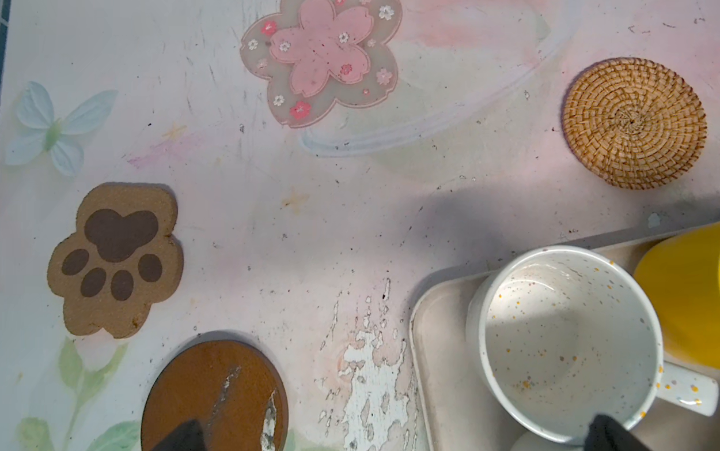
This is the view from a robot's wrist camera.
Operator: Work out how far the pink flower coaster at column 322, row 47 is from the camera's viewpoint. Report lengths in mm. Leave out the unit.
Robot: 355
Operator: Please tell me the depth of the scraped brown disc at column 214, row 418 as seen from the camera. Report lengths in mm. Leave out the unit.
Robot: 306
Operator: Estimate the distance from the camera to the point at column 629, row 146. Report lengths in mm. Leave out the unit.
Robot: 285
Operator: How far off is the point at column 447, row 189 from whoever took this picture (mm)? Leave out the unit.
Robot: 310
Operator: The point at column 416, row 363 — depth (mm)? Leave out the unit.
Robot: 282
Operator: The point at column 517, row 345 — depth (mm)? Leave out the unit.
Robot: 271
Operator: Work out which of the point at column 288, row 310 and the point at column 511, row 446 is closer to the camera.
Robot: point at column 511, row 446
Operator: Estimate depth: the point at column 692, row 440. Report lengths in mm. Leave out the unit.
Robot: 244
